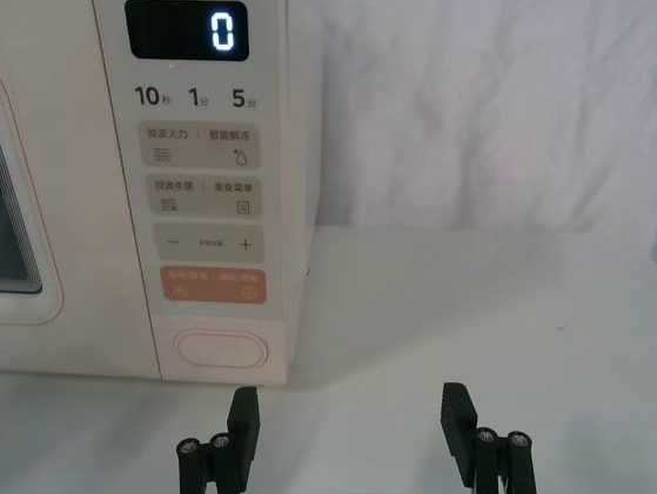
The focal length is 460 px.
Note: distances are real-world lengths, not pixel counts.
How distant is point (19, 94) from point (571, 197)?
1.997 feet

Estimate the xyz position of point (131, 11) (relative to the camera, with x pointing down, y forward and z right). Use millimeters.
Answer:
(-101, 199, -85)

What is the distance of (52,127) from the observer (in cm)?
22.5

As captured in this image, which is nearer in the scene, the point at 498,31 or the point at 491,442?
the point at 491,442

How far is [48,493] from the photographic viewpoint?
238 millimetres

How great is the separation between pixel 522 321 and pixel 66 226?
1.124ft

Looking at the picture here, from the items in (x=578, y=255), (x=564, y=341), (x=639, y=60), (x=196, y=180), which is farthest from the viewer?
(x=639, y=60)

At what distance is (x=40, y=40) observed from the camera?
207 mm

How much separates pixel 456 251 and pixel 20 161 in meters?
0.405

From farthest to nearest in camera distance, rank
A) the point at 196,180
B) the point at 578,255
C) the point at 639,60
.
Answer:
the point at 639,60 > the point at 578,255 > the point at 196,180

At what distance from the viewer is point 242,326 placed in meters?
0.273

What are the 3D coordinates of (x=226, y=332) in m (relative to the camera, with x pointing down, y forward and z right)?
(0.051, 0.276, -0.061)

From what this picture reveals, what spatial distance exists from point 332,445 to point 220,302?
10.6cm

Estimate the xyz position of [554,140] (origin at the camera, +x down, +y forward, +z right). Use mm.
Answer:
(-133, 574, 282)

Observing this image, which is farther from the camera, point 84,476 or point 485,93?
point 485,93

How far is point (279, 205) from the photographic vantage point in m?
0.237

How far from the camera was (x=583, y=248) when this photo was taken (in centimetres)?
51.5

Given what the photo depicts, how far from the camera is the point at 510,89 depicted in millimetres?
547

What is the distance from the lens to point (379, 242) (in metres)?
0.520

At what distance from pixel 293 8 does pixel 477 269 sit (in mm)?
333

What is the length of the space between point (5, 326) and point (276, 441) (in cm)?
18.2

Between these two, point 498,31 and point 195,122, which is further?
point 498,31

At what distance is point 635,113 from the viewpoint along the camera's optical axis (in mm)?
560
